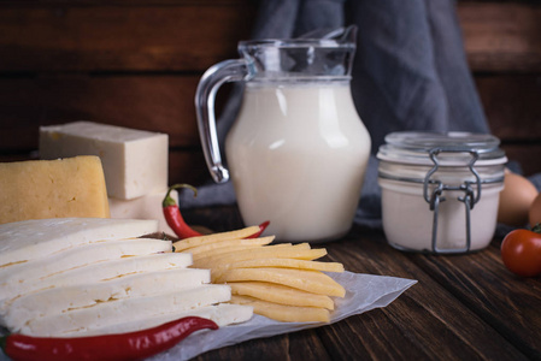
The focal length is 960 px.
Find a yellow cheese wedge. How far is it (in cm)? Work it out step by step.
Location: (286, 279)
Edges: (212, 274), (342, 286)
Size in the image = sqrt((342 - 212)^2 + (286 - 274)^2) = 131 px
Real size: about 8.5 cm
Distance = focal length * real size / size in the image = 960 * 8.5 / 131 = 62.3 cm
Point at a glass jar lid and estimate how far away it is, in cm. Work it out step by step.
Location: (441, 147)
Edges: (380, 147), (504, 152)
Size in the image = sqrt((504 - 380)^2 + (152 - 147)^2) = 124 px
Real size: about 9.9 cm
Distance = focal length * real size / size in the image = 960 * 9.9 / 124 = 76.6 cm
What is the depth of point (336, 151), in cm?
77.4
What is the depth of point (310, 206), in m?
0.78
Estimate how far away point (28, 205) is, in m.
0.70
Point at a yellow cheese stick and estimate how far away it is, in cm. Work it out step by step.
Location: (281, 265)
Edges: (212, 267), (342, 265)
Size in the image = sqrt((342 - 212)^2 + (267 - 265)^2) = 130 px
Real size: about 8.8 cm
Distance = focal length * real size / size in the image = 960 * 8.8 / 130 = 65.0 cm
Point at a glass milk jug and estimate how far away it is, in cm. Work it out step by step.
Location: (289, 135)
Edges: (277, 41), (306, 241)
Size in the image = sqrt((306 - 277)^2 + (241 - 41)^2) = 202 px
Real size: about 16.5 cm
Distance = focal length * real size / size in the image = 960 * 16.5 / 202 = 78.4 cm
